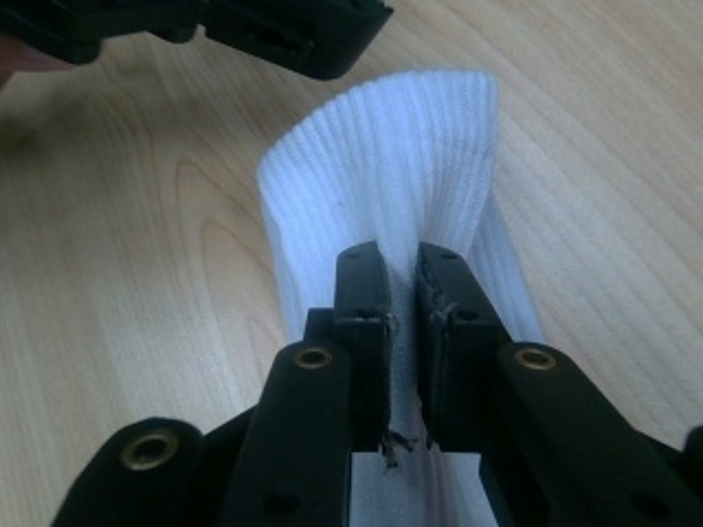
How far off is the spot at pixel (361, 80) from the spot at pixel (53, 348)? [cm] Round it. 14 cm
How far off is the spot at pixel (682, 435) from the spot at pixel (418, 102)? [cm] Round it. 11 cm
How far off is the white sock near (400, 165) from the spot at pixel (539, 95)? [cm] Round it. 9 cm
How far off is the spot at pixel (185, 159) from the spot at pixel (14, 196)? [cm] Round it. 7 cm
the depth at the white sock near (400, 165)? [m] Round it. 0.10 m
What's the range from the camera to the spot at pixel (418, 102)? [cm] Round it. 11 cm
